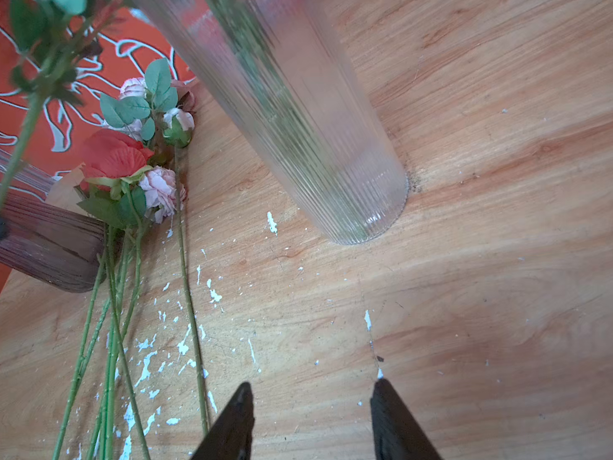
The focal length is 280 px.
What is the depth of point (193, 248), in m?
0.341
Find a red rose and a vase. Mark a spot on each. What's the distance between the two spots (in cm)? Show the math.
Red rose: pixel (115, 154), depth ~ 35.2 cm
Vase: pixel (258, 45), depth ~ 12.7 cm
Difference in the image plane ~ 22.4 cm
Depth difference = 35.2 - 12.7 = 22.5 cm
Total distance = sqrt(difference in the image plane**2 + depth difference**2) = sqrt(22.4**2 + 22.5**2) = 31.7 cm
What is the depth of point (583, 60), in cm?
20.4
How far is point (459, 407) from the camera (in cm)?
15.7
